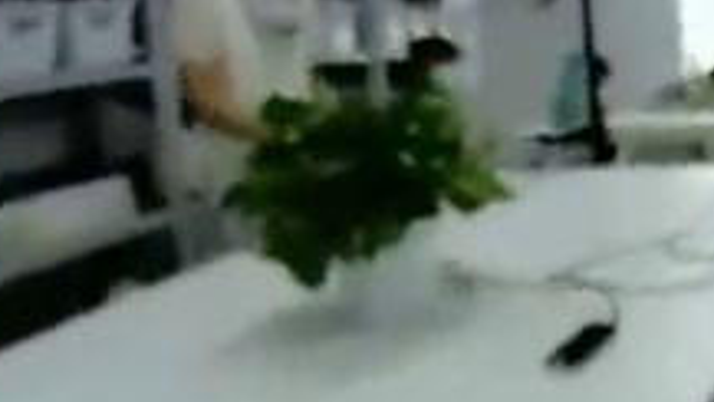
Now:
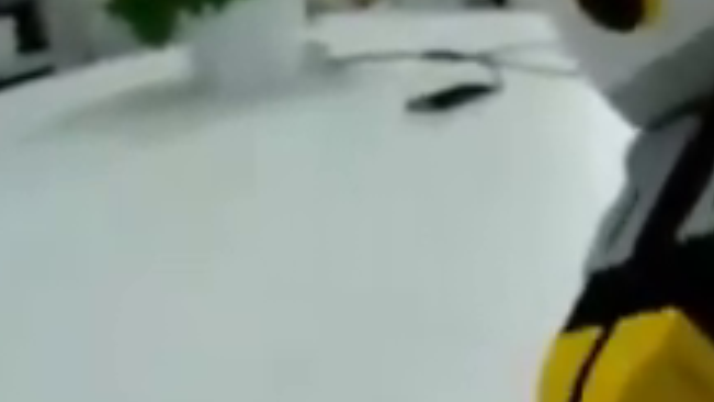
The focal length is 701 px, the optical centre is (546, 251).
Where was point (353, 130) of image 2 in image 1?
[507, 388]
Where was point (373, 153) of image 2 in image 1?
out of view
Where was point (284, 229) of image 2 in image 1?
out of view
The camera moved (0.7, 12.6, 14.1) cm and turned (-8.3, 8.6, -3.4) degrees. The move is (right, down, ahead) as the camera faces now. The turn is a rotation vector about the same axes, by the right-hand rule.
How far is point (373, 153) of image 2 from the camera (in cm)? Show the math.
Match in image 1: out of view, so can't triangulate
Depth ≈ 47.3 cm
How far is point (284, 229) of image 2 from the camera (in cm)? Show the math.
Match in image 1: out of view, so can't triangulate
Depth ≈ 34.1 cm
